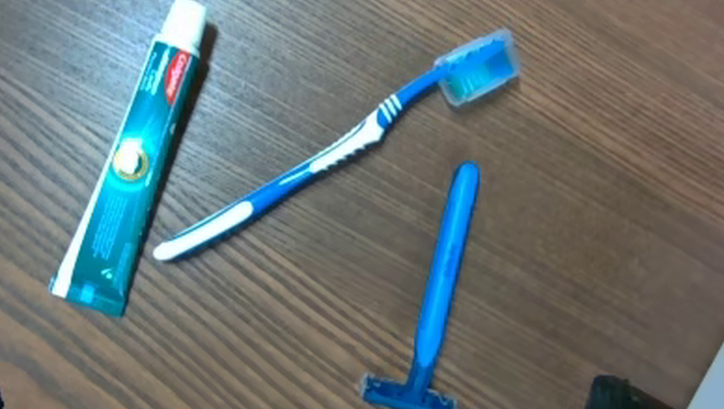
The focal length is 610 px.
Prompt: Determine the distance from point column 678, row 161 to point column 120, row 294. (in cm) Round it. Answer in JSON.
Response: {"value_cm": 26}

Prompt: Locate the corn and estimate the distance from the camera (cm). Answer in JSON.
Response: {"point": null, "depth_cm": null}

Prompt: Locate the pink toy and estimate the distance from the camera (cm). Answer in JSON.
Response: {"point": null, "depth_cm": null}

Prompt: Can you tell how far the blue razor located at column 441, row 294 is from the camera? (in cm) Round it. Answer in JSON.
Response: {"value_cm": 27}

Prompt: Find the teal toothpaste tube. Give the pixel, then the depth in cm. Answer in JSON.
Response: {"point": [133, 161], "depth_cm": 26}

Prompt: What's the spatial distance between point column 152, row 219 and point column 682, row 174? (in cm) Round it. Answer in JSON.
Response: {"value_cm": 25}

